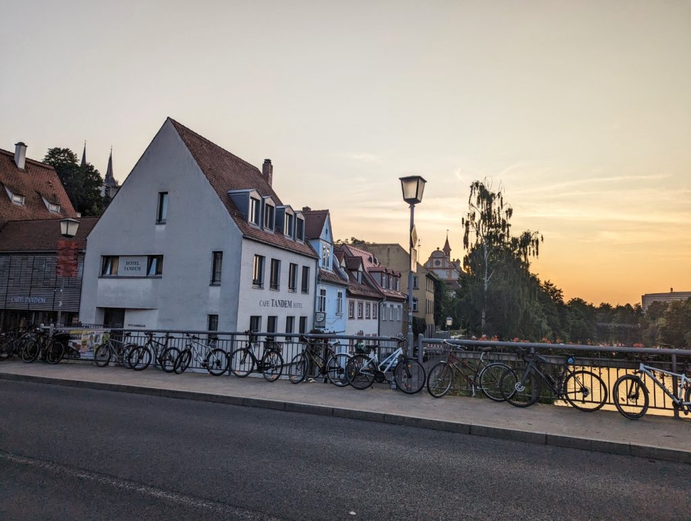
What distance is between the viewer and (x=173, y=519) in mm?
4109

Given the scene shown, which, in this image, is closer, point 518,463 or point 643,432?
point 518,463

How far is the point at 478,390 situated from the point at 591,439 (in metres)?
3.42

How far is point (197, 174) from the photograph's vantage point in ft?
81.9

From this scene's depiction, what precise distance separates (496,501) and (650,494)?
71.8 inches

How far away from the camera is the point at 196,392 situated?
10602 mm

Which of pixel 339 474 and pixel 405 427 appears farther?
pixel 405 427

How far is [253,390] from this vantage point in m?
11.2

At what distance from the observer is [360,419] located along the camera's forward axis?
346 inches

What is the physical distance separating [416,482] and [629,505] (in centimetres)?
210

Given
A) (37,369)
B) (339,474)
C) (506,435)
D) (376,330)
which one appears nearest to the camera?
(339,474)

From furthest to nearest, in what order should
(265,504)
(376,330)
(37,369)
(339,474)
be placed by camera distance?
(376,330) > (37,369) > (339,474) > (265,504)

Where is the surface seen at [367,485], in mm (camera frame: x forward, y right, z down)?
(5113, 232, 2372)

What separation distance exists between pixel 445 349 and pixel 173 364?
8.15m

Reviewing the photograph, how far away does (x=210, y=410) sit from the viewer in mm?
9305

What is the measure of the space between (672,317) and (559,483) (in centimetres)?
8416

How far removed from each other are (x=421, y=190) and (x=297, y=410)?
620cm

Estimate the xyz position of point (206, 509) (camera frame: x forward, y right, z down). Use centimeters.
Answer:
(436, -125, 223)

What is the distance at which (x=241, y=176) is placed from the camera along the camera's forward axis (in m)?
29.9

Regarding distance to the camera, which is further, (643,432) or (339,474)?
(643,432)

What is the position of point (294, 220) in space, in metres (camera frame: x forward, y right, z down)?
(30.56, -3.21, -2.51)

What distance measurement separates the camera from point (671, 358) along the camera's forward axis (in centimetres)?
909

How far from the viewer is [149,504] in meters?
4.45
